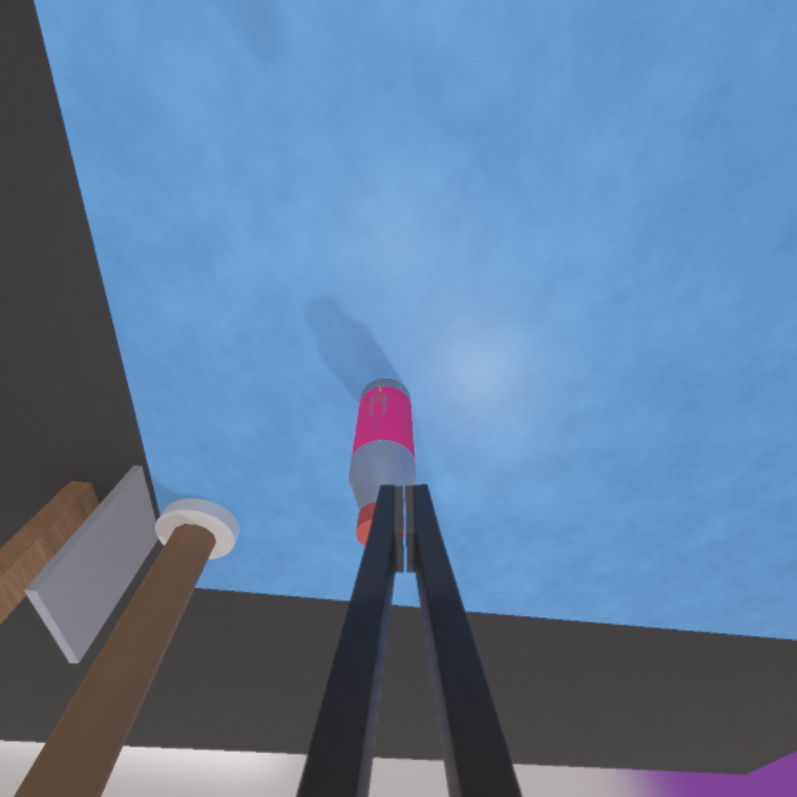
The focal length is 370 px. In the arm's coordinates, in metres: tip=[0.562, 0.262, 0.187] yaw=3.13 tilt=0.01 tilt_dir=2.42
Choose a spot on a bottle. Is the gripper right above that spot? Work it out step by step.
Bottle: pixel (382, 447)
Going straight down, the gripper lands at: (398, 288)
Gap right in the image ≈ -0.014 m
Gap up in the image ≈ -0.084 m
Image right, in the arm's axes = (cos(yaw), sin(yaw)) = (cos(3.13), sin(3.13)) = (-1.000, 0.012)
Image up, in the arm's axes = (-sin(yaw), cos(yaw)) = (-0.012, -1.000)
Move = gap right × image right + gap up × image up = -0.014 × (-1.000, 0.012) + (-0.084) × (-0.012, -1.000) = (0.015, 0.084) m
Target = tip + move = (0.562, 0.262) + (0.015, 0.084) = (0.577, 0.346) m
Distance to move = √(0.015² + 0.084²) = 0.085 m
Lined up (within 0.02 m)? 0.085 ≥ 0.02, so no
